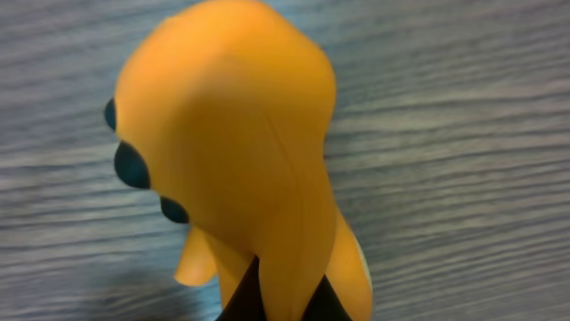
[request] What distance is pixel (65, 38) from the camera at?
A: 124 mm
B: 64 mm
[reply] A
[request] Along the viewing direction, how far away is pixel (495, 160)?
A: 155 mm
B: 78 mm
[reply] A
[request] What distance is pixel (567, 250) from the camera at?
A: 85 mm
B: 332 mm
C: 43 mm
D: 168 mm
[reply] D
[request] Give the depth of pixel (235, 298) relative to the camera.
A: 33 mm
B: 66 mm
[reply] B
